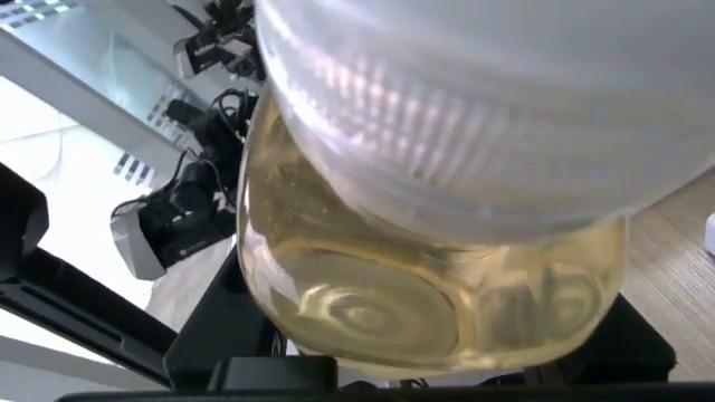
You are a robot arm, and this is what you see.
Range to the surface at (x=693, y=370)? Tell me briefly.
Close to 299 mm.
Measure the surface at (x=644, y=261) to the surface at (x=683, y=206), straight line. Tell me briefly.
Estimated: 73 mm.
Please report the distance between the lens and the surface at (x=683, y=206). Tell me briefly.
Around 375 mm.
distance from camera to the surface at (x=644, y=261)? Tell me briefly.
369 mm.
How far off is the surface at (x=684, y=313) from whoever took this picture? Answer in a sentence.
I'd say 326 mm.
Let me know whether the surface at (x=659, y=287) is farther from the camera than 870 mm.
nope
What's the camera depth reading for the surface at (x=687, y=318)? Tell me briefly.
About 322 mm from the camera.
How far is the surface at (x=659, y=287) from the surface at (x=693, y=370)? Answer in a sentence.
They're about 76 mm apart.
